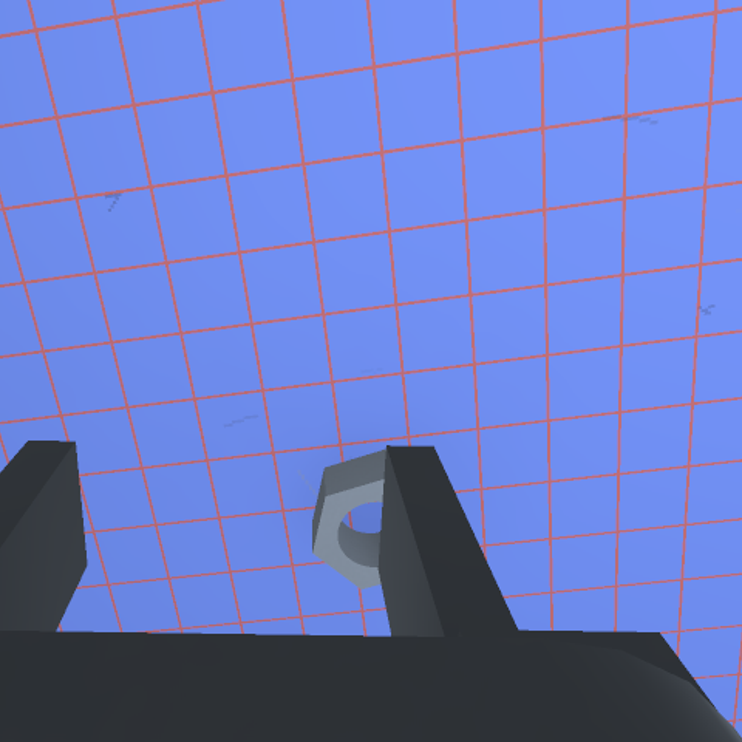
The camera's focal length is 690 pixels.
The side of the gripper that the nut is on is the right.
In the left-right direction, the spot at (640, 540) is displaced from the claw by 7 centimeters to the right.
The forward offset of the spot at (640, 540) from the gripper's fingertips along the gripper's pointing direction is 2 centimeters.
In the wrist camera frame, the gripper points at the spot at (592, 609) by going down.
With respect to the gripper tips, the lateral displacement of the spot at (452, 260) is 3 centimeters to the right.
